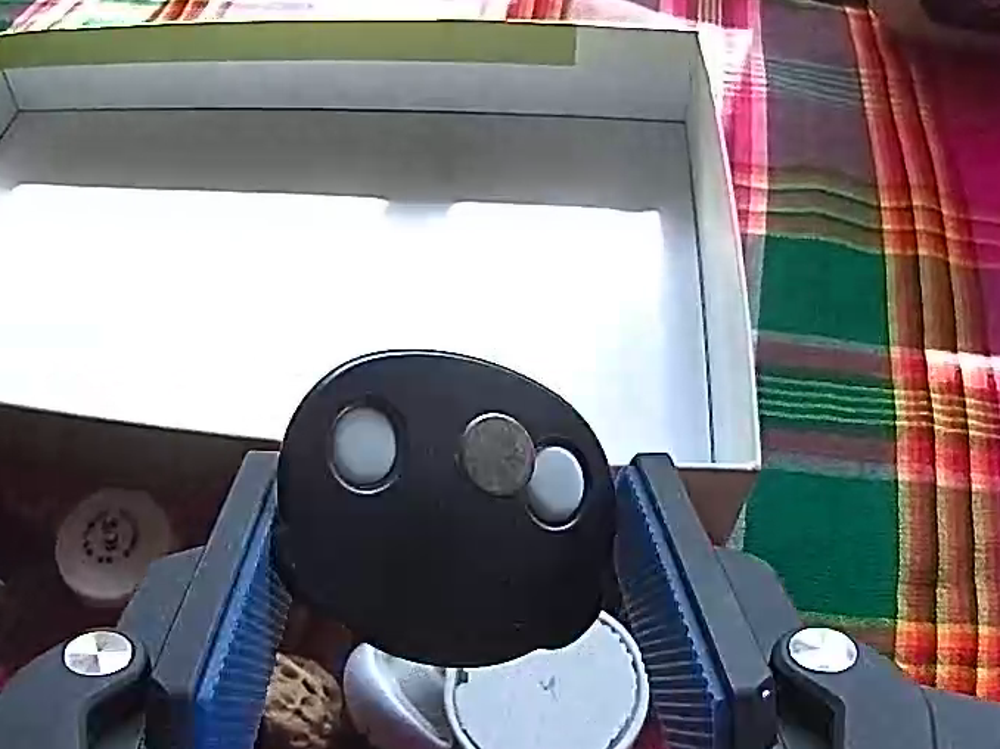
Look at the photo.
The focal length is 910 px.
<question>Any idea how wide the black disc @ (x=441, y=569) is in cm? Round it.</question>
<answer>4 cm</answer>
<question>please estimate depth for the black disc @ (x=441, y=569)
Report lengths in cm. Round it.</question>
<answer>10 cm</answer>
